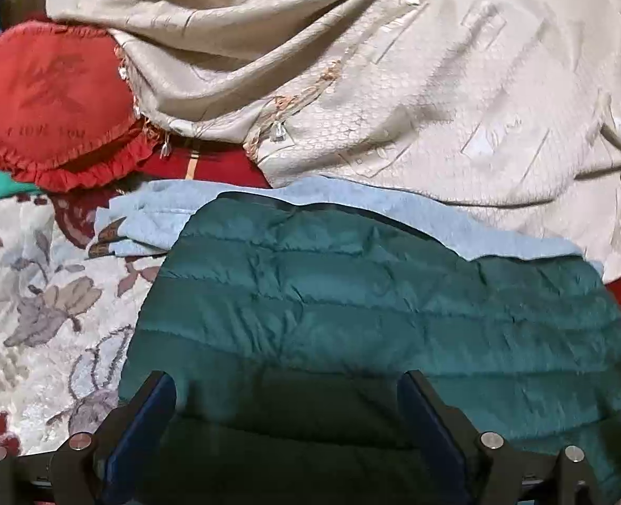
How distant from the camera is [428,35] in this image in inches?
15.58

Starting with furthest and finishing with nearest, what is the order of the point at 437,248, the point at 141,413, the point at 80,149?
the point at 80,149
the point at 437,248
the point at 141,413

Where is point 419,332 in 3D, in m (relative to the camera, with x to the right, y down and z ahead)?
(0.061, 0.043, 0.167)

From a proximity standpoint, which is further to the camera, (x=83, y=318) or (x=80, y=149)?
(x=80, y=149)

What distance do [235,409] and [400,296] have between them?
112 mm

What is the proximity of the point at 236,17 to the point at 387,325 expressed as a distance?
0.46m

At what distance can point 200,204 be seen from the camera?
15.16 inches

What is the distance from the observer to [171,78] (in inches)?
16.54

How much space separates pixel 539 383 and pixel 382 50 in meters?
0.46

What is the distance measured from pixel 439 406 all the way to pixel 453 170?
460 mm

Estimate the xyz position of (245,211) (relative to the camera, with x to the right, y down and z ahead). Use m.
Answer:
(-0.047, -0.030, 0.232)

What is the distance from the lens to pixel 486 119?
470mm

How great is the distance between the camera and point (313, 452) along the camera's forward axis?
118 millimetres

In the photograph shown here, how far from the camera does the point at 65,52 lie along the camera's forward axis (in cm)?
34.0

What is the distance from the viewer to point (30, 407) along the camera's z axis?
6.57 inches

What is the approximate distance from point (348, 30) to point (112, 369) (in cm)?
56.7

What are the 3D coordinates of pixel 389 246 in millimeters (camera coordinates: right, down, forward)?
(55, -5, 221)

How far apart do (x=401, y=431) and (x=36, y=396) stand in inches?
10.94

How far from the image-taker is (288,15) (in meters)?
0.39

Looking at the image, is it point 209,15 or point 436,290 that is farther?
point 209,15

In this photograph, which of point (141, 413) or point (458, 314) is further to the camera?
point (458, 314)

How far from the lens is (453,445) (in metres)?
0.07

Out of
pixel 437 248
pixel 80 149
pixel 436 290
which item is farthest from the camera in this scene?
pixel 80 149
